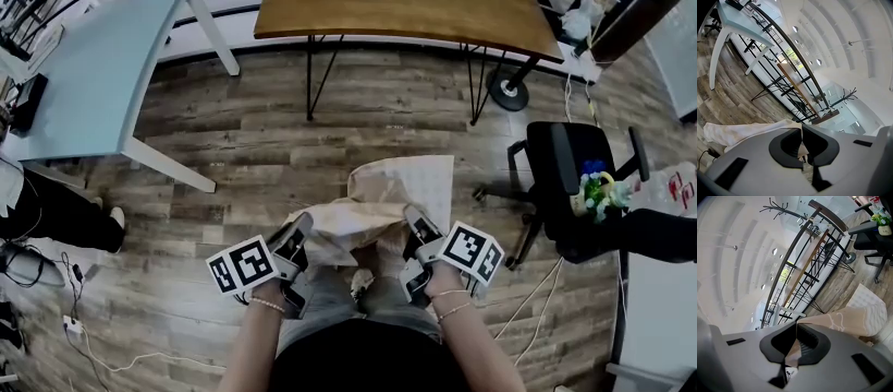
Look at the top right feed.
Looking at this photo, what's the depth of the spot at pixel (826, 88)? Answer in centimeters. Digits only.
376
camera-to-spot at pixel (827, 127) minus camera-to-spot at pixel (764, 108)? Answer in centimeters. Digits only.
220
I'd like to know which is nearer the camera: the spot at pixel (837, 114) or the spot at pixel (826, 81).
spot at pixel (837, 114)
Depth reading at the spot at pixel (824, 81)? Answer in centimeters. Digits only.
383
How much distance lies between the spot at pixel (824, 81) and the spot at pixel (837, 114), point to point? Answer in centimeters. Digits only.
280
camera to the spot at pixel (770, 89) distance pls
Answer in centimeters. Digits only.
127
